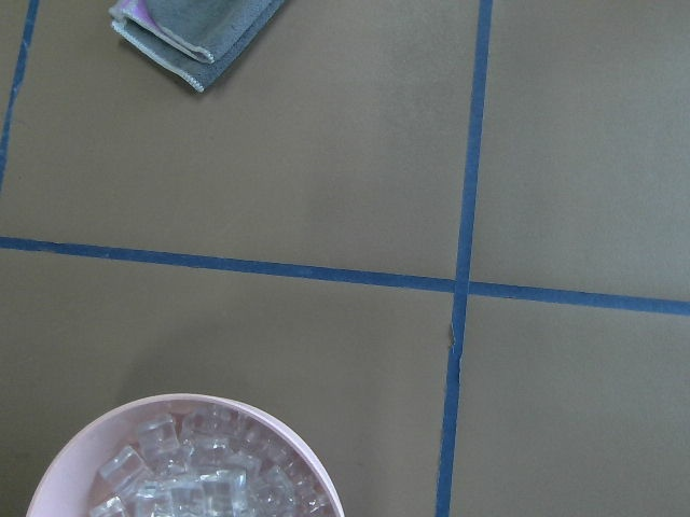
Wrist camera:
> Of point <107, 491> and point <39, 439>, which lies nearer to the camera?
point <107, 491>
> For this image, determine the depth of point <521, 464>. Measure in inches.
14.1
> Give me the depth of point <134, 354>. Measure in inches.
15.8
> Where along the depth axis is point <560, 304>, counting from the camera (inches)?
14.6
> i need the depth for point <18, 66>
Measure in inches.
17.6
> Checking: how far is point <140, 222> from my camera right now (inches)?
16.4
